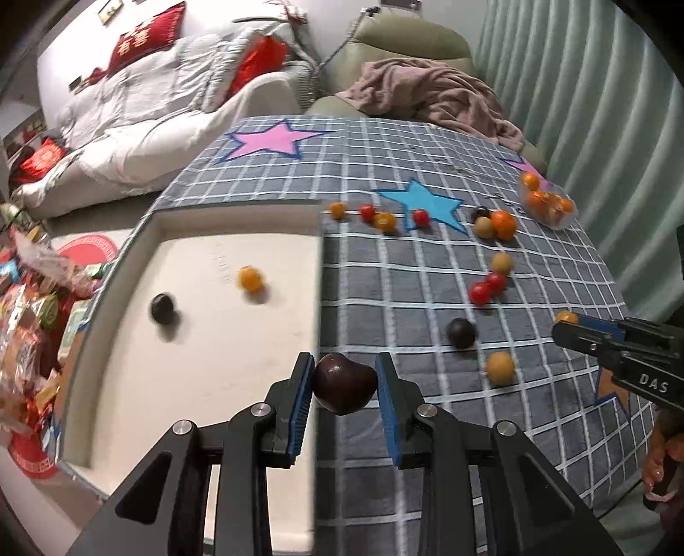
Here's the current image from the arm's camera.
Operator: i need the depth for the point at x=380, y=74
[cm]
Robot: ~70.4cm
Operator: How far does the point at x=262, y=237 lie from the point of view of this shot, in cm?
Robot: ~26.3cm
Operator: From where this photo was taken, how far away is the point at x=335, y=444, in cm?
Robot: ~15.6cm
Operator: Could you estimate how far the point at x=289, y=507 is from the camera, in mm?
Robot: ~124mm
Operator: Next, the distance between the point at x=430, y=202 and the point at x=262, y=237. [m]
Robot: ~0.221m
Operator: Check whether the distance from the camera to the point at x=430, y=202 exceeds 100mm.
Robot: yep
